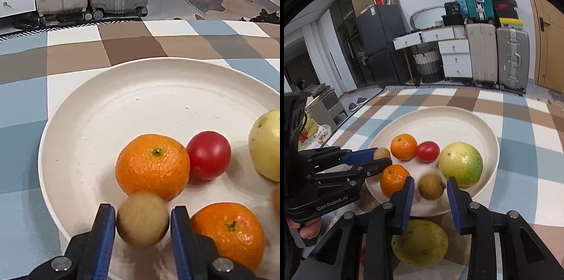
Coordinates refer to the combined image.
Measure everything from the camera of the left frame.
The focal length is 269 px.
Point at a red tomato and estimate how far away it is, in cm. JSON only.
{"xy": [209, 154], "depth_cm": 15.5}
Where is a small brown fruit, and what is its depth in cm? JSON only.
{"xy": [142, 225], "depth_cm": 11.1}
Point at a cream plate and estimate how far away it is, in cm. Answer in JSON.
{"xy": [150, 98], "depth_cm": 22.3}
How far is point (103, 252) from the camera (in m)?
0.09
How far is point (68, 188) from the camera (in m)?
0.15
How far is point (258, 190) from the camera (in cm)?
16.8
